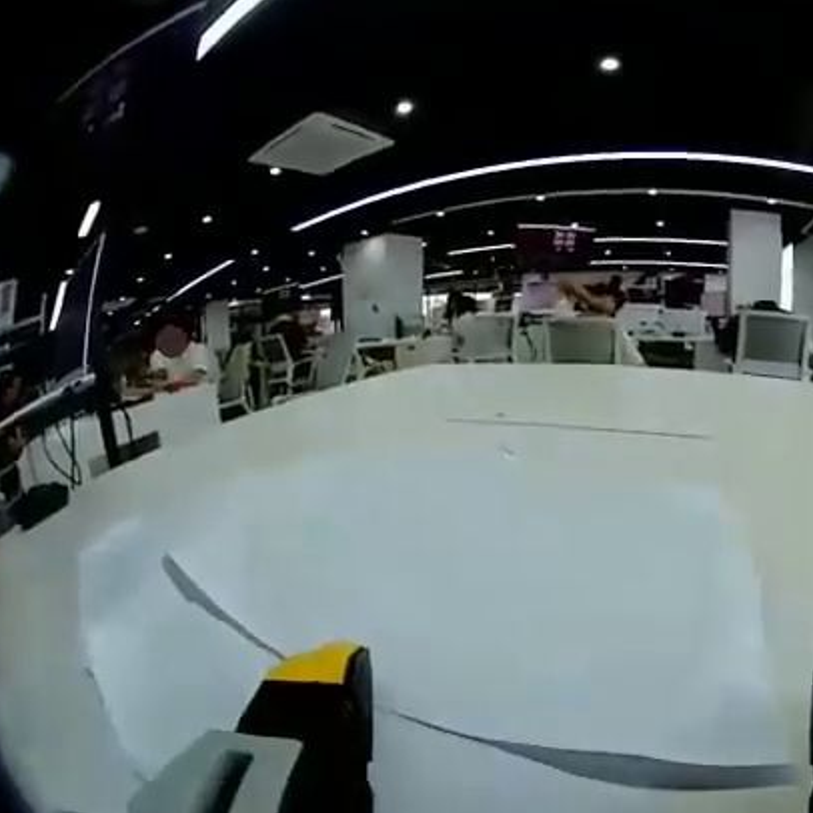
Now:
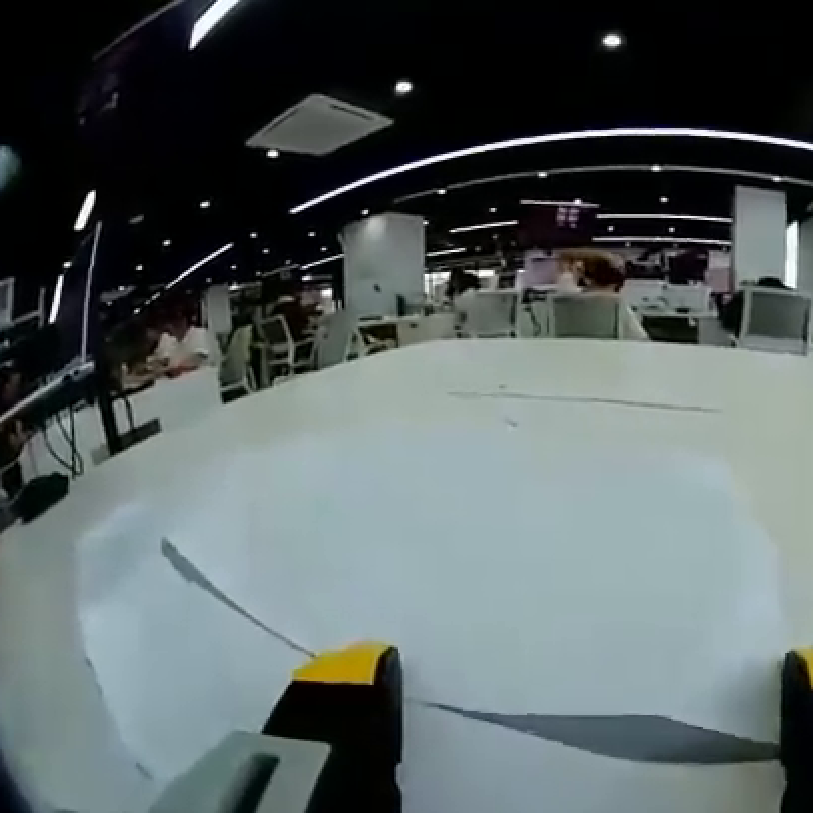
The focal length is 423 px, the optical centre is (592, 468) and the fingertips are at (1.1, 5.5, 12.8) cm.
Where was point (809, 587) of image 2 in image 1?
[798, 612]
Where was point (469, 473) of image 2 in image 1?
[466, 500]
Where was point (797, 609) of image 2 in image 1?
[788, 632]
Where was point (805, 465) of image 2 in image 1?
[798, 491]
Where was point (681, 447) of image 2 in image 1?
[675, 475]
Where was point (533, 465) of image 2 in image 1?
[529, 493]
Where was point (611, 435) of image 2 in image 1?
[606, 463]
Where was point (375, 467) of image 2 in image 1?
[373, 492]
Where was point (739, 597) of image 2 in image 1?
[727, 624]
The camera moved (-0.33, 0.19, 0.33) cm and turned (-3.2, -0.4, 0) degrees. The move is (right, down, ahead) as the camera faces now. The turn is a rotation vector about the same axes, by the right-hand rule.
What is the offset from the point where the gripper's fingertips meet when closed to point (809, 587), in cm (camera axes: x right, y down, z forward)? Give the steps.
Match in image 1: (798, 612)
Lens distortion: too large to triangulate
Depth ≈ 15.9 cm
Right of the camera ≈ 9.3 cm
Down from the camera ≈ 5.1 cm
Offset = (right, down, depth) - fingertips = (9.3, 5.1, 15.9) - (1.1, 5.5, 12.8) = (8.2, -0.4, 3.1) cm
If I closed now, would that point be between the fingertips? no
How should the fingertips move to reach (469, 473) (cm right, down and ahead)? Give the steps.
Match in image 1: (466, 500)
Lens distortion: small
Corrected for the turn = (466, 500) rotated by (3.2, 0.4, 0) degrees = (470, 476)
Disparity in y = 476 - 473 = 3 px, too small to triangulate
Depth ≈ 26.9 cm
Right of the camera ≈ -8.0 cm
Down from the camera ≈ 0.3 cm
Offset = (right, down, depth) - fingertips = (-8.0, 0.3, 26.9) - (1.1, 5.5, 12.8) = (-9.1, -5.2, 14.1) cm
If I closed now, would that point be between the fingertips? no
